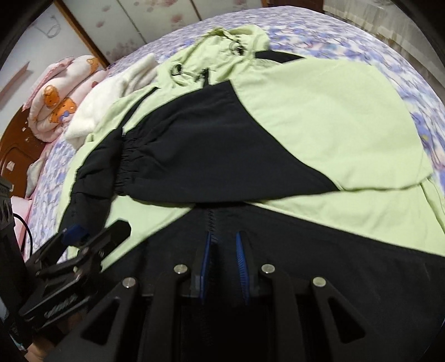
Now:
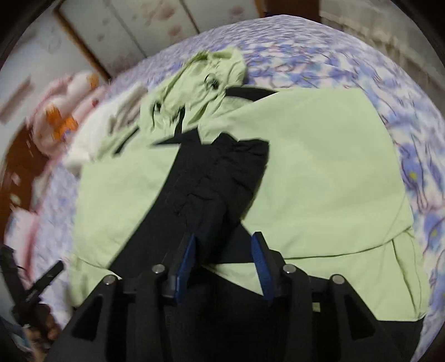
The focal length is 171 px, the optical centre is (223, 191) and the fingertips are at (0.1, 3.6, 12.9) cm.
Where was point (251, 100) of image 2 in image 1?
[280, 63]
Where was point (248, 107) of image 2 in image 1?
[280, 67]
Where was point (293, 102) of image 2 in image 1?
[321, 67]
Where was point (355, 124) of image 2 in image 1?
[376, 89]
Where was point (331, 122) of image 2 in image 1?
[356, 85]
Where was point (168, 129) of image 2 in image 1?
[192, 85]
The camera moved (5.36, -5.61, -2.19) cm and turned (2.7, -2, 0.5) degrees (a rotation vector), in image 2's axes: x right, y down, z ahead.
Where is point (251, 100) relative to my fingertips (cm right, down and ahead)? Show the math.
In image 1: (280, 63)
Lens distortion: too large to triangulate
Depth by eye ≈ 22.3 cm
Right of the camera ≈ 4.1 cm
Down from the camera ≈ -13.3 cm
Offset = (right, down, depth) − fingertips = (4.1, -13.3, 22.3) − (0.1, 3.6, 12.9) = (4.0, -16.9, 9.4) cm
Between the fingers? no
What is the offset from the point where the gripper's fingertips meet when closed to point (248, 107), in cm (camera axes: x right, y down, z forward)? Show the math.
In image 1: (280, 67)
Lens distortion: too large to triangulate
Depth by eye ≈ 22.4 cm
Right of the camera ≈ 3.7 cm
Down from the camera ≈ -12.2 cm
Offset = (right, down, depth) − fingertips = (3.7, -12.2, 22.4) − (0.1, 3.6, 12.9) = (3.6, -15.8, 9.5) cm
Between the fingers? no
